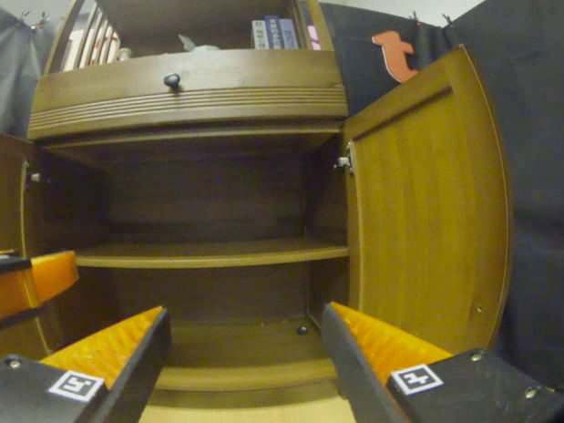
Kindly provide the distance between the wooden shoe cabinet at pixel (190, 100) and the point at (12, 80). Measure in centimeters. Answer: 82.5 centimeters
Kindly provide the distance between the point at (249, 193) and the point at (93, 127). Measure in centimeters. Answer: 44.9 centimeters
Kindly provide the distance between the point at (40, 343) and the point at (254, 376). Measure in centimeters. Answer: 40.5 centimeters
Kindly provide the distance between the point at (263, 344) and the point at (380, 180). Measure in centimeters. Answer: 52.5 centimeters
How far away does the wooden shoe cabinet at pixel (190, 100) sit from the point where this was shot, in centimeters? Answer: 39.7 centimeters
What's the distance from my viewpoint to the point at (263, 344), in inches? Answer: 25.5 inches
